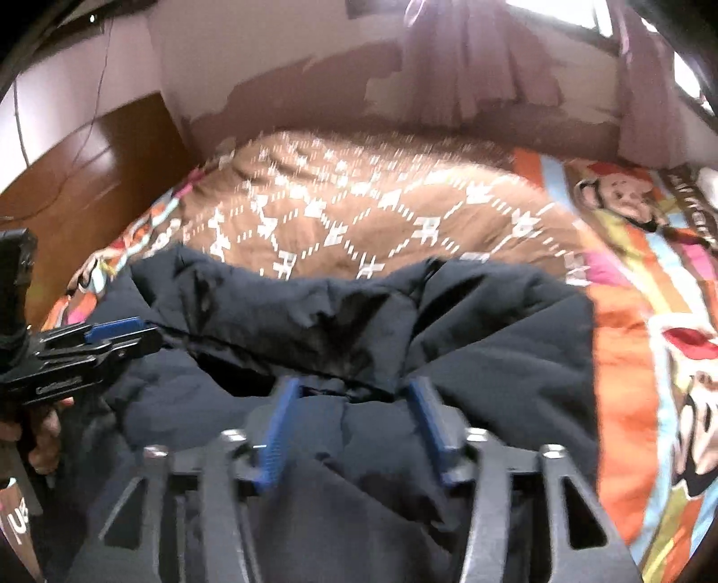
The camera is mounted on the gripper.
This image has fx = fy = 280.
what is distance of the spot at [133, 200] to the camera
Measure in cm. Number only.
72.8
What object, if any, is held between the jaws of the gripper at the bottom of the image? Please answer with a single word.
Nothing
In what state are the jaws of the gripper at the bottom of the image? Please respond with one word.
Open
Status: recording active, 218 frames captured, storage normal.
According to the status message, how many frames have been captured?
218 frames
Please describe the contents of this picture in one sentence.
A large dark piece of fabric lies on a bed with colourful cartoon-print bedding and a brown patterned cover, while one gripper is visible in the foreground and another is held by a hand at the left.
